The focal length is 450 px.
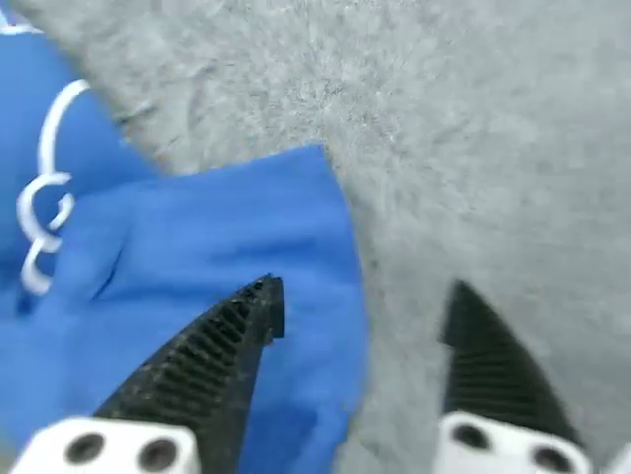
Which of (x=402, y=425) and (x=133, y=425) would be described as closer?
(x=133, y=425)

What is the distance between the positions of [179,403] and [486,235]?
0.530 ft

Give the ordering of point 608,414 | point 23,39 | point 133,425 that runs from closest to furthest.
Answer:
point 133,425 → point 23,39 → point 608,414

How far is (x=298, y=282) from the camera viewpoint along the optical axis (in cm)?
19.6

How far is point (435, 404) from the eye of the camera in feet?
0.689

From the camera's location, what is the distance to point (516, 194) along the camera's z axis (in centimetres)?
20.4

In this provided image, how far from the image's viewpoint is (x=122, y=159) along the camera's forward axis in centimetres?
19.1

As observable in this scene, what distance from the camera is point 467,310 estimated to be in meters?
0.116

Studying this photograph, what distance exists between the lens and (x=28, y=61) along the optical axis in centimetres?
18.5

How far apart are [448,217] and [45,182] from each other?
0.572 feet

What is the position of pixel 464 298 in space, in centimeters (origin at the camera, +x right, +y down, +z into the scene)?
(4.2, 1.8, 12.1)

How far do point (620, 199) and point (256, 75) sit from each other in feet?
0.575

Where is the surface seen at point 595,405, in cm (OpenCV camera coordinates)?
(13.7, 8.4, 21.5)

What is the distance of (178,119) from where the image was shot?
192mm

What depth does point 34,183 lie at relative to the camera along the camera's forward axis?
18.9 centimetres

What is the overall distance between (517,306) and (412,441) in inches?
3.14

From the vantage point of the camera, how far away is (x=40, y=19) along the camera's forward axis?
185mm

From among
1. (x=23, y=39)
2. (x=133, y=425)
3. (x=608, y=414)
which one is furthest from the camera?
(x=608, y=414)

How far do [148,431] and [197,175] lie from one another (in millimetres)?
132

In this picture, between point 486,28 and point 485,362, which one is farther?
point 486,28

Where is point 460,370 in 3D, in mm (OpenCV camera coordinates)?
(32, 30, 95)

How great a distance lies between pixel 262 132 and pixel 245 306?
0.097 metres

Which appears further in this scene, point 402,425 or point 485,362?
point 402,425
